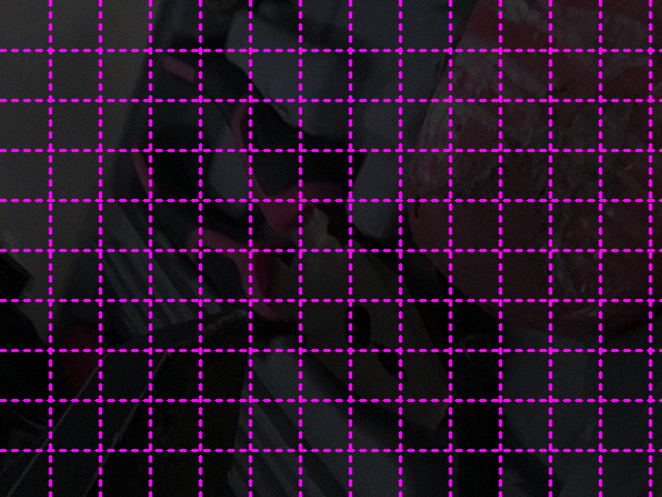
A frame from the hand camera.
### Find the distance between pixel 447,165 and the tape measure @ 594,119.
2.6 centimeters

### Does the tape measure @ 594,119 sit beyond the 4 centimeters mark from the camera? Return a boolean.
true

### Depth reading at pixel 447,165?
10.7 centimeters

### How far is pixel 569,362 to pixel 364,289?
4.4 centimeters

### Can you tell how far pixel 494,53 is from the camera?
10.1 centimeters

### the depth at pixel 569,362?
9.9 centimeters

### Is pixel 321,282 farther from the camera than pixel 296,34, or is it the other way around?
pixel 296,34

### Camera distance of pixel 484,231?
10.3 centimeters

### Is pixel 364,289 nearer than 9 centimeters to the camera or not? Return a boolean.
false

